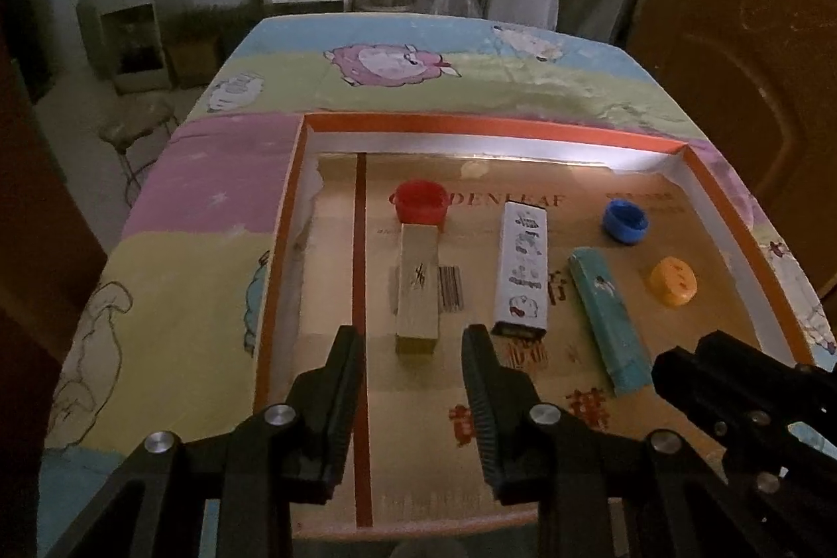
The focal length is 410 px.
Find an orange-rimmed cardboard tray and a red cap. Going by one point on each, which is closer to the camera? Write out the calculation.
Orange-rimmed cardboard tray: pixel (490, 126), depth: about 26.1 cm
Red cap: pixel (418, 200), depth: about 22.5 cm
Depths: 22.5 < 26.1
Closer to the camera: red cap
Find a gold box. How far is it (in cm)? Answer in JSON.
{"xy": [418, 289], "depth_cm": 17.7}
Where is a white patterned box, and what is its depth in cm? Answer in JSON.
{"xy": [522, 276], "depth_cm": 19.2}
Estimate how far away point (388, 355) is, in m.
0.174
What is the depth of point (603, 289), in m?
0.191
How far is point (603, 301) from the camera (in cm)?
18.7
